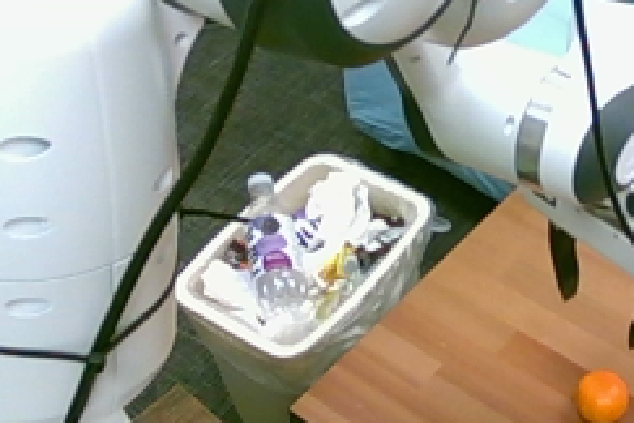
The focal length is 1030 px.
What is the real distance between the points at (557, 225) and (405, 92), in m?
0.265
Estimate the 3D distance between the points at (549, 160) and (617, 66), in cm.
8.2
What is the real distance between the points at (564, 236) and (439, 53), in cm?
30.1
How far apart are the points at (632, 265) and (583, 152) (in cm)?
20.5
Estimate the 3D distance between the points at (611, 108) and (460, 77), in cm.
11.3
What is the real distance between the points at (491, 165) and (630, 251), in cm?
18.1
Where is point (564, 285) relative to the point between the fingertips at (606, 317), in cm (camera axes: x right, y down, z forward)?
-3.8, -2.9, 1.2
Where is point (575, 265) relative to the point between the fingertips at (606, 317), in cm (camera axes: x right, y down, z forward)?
-3.0, -5.0, -0.3
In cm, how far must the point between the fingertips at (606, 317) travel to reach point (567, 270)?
5.9
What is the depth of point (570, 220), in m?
0.923
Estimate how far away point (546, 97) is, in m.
0.714
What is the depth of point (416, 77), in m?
0.712
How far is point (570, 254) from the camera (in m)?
0.964
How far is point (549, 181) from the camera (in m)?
0.729
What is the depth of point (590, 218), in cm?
89.7
